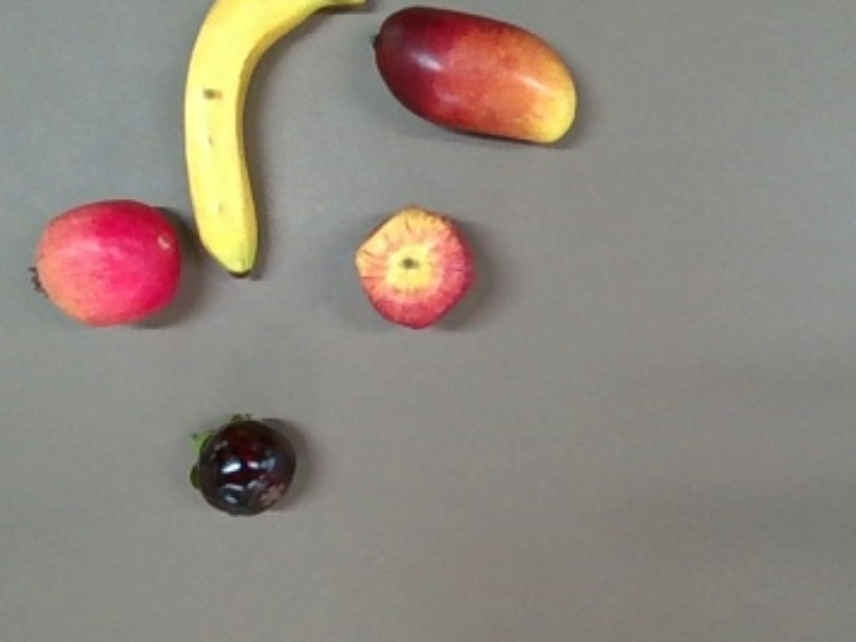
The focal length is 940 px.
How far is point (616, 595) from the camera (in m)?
0.638
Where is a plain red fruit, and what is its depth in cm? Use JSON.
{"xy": [109, 260], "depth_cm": 53.2}
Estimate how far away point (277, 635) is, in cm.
64.0
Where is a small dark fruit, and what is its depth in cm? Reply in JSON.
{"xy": [244, 465], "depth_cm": 57.0}
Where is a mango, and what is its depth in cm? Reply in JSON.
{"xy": [474, 75], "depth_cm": 52.5}
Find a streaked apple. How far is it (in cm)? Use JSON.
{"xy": [412, 268], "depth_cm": 53.6}
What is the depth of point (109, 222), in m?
0.533
